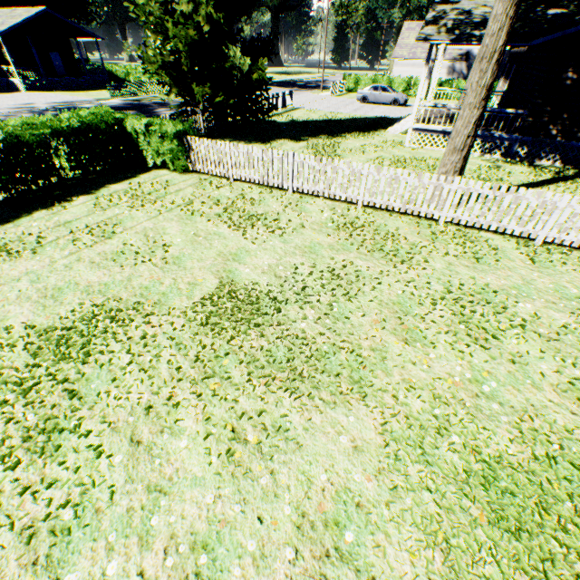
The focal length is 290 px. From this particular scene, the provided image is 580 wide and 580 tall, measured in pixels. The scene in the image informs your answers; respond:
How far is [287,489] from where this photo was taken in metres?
3.39

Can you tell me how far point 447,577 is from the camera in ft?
9.35

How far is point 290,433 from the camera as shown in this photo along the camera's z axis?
12.8 ft

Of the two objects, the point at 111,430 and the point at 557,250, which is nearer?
the point at 111,430

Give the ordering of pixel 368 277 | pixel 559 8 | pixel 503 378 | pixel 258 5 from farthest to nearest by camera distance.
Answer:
pixel 258 5 → pixel 559 8 → pixel 368 277 → pixel 503 378

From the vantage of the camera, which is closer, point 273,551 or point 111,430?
point 273,551

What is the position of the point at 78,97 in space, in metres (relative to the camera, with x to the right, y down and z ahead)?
(-20.57, -18.72, 28.19)

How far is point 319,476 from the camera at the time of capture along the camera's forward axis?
3506mm

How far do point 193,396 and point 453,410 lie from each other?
149 inches

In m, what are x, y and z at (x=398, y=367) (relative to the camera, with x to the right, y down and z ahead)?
(1.77, 1.27, 4.75)

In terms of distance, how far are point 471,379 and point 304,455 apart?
2.93m

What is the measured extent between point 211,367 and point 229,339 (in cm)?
59

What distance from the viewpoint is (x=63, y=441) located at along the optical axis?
3742 mm

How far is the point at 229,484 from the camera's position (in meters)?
3.42

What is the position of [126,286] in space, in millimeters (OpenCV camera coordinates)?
(-3486, -68, 6180)

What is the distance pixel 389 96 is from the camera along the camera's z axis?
2761 centimetres

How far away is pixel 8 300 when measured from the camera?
5.77 metres

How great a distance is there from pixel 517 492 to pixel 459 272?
183 inches

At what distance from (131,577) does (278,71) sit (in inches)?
3551

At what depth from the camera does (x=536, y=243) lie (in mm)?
7949

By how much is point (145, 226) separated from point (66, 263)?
221 centimetres

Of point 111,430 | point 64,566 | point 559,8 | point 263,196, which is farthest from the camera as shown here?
point 559,8

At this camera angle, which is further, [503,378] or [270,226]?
[270,226]
